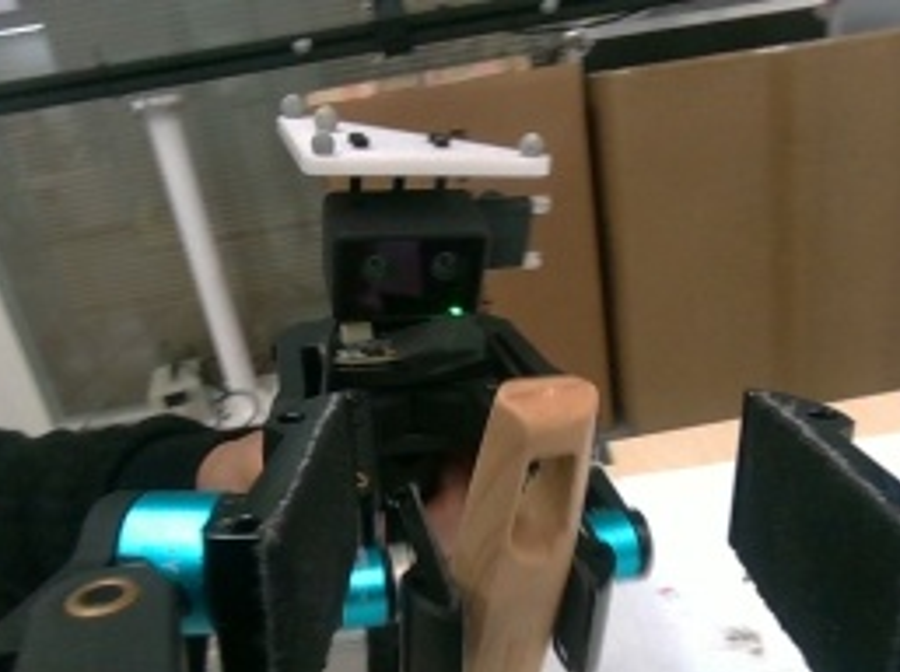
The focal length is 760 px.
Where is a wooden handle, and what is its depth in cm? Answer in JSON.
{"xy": [502, 498], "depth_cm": 12.0}
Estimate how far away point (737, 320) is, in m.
1.787
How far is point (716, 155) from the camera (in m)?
1.659
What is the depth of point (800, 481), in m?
0.085
